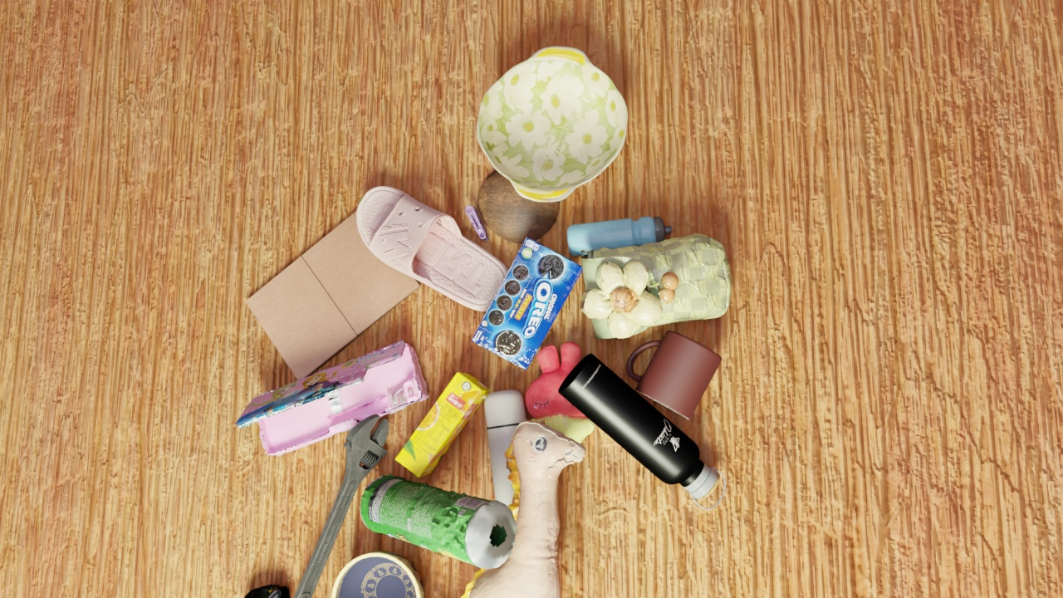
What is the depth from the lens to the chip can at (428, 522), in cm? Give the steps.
Edges: (360, 503), (514, 540)
Physical size across the line of sight: about 18.3 cm
Size in pixels = sqrt((514 - 360)^2 + (540 - 503)^2) = 158 px
Focal length: about 760 px
Depth = focal length * physical size / size in pixels = 760 * 18.3 / 158 = 88.0 cm
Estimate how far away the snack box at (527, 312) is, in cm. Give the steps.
Edges: (555, 251), (498, 355)
Physical size across the line of sight: about 15.0 cm
Size in pixels = sqrt((555 - 498)^2 + (355 - 251)^2) = 119 px
Depth = focal length * physical size / size in pixels = 760 * 15.0 / 119 = 95.8 cm
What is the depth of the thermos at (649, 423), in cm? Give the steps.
Edges: (564, 379), (712, 506)
Physical size across the line of sight: about 23.1 cm
Size in pixels = sqrt((712 - 564)^2 + (506 - 379)^2) = 195 px
Depth = focal length * physical size / size in pixels = 760 * 23.1 / 195 = 90.0 cm
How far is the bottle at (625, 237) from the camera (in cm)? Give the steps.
Edges: (567, 241), (671, 228)
Physical size across the line of sight: about 13.3 cm
Size in pixels = sqrt((671 - 567)^2 + (241 - 228)^2) = 105 px
Depth = focal length * physical size / size in pixels = 760 * 13.3 / 105 = 96.3 cm
